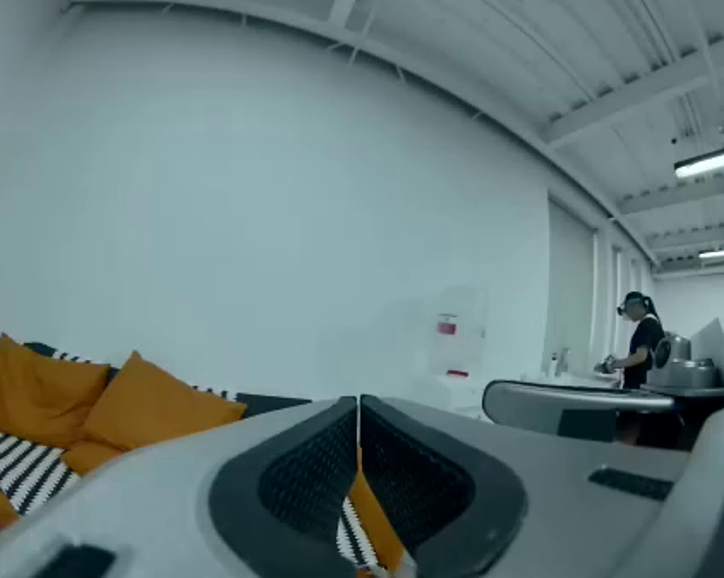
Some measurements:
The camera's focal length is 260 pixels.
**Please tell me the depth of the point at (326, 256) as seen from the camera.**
4.3 feet

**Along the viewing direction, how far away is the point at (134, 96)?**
2.8 feet

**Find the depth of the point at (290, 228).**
4.0 feet

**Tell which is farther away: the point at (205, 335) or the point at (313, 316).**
the point at (313, 316)

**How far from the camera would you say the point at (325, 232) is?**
4.3 feet

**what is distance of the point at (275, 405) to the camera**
3.7 feet

